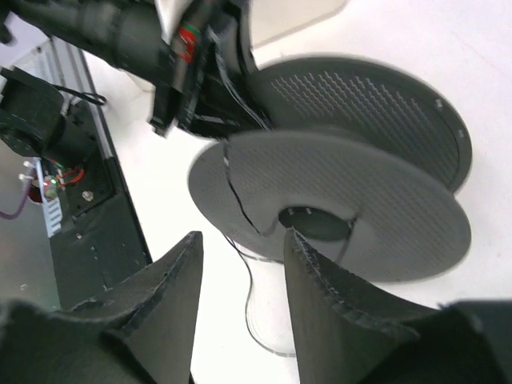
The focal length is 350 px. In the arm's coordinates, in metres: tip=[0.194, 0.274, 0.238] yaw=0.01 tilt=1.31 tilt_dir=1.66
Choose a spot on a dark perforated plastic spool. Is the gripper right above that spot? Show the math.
Dark perforated plastic spool: pixel (350, 94)
Where the gripper would land: (313, 299)
Offset right in the image ≈ 0.056 m
Offset up in the image ≈ 0.103 m
Image right, in the arm's axes = (cos(yaw), sin(yaw)) = (cos(0.01), sin(0.01)) = (1.000, 0.010)
Image up, in the arm's axes = (-sin(yaw), cos(yaw)) = (-0.010, 1.000)
Move = offset right × image right + offset up × image up = 0.056 × (1.000, 0.010) + 0.103 × (-0.010, 1.000) = (0.055, 0.104) m
Goal = tip + move = (0.194, 0.274) + (0.055, 0.104) = (0.249, 0.378) m
Distance to move = √(0.055² + 0.104²) = 0.118 m
Lined up (within 0.02 m)? 0.118 ≥ 0.02, so no
